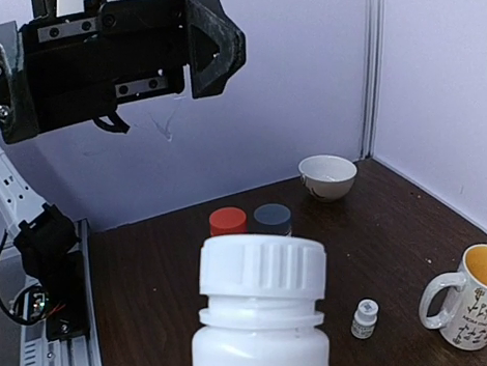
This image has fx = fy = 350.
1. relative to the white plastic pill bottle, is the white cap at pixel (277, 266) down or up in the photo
Up.
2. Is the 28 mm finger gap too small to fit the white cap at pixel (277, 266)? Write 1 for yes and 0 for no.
0
